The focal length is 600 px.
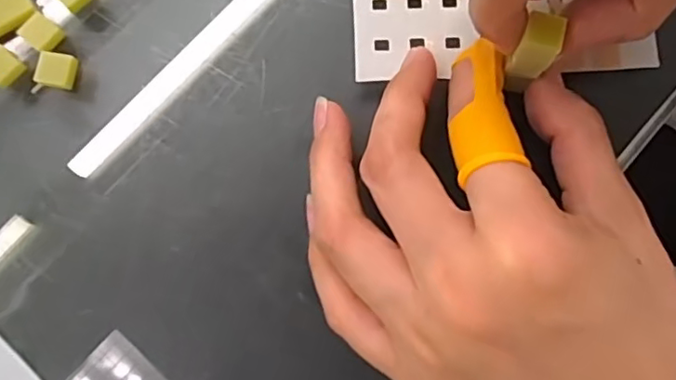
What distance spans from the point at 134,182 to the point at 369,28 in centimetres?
77.5

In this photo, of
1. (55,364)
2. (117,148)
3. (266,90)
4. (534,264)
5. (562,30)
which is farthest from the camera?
(55,364)

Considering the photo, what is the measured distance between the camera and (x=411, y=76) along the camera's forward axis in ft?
0.593

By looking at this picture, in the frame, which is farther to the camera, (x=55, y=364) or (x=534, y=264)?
(x=55, y=364)

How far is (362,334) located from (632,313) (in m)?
0.071

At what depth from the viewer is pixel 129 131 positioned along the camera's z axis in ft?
2.889

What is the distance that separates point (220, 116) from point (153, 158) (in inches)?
4.85

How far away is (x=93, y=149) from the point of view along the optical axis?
0.854 meters

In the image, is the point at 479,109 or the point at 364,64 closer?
the point at 479,109

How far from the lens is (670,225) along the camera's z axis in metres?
0.421

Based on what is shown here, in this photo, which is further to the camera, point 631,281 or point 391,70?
point 391,70

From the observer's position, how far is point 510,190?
0.496 ft

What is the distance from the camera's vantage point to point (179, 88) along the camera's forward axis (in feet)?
2.979

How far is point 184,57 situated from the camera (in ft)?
2.935

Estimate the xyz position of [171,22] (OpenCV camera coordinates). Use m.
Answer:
(-0.283, -0.286, 1.020)

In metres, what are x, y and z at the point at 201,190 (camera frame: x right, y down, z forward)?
(-0.221, 0.000, 0.985)

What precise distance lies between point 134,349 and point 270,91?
5.217 feet

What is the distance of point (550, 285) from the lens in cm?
14.3

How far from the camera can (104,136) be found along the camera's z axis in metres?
0.862

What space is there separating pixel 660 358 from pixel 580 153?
0.059 meters

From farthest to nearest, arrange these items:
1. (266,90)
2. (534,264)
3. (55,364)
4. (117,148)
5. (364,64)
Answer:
(55,364)
(266,90)
(117,148)
(364,64)
(534,264)

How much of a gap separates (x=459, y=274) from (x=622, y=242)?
48mm

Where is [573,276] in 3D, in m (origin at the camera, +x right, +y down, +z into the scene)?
(0.056, 0.020, 0.142)
